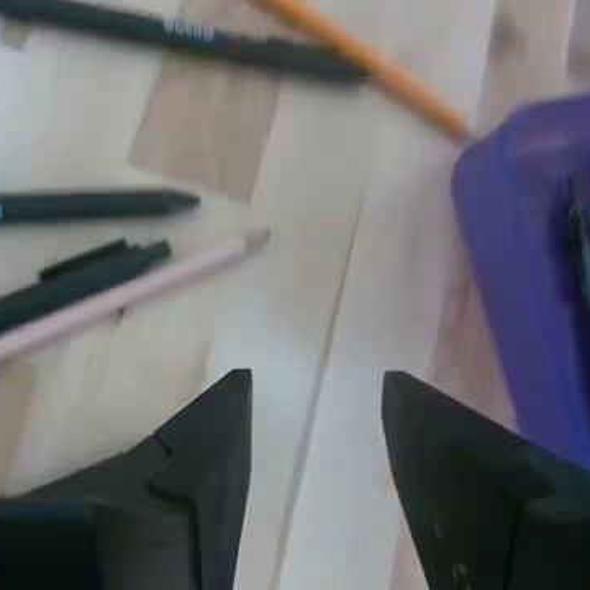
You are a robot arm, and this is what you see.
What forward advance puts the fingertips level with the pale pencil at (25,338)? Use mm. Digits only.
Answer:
56
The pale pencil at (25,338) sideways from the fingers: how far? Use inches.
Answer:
left by 3.4
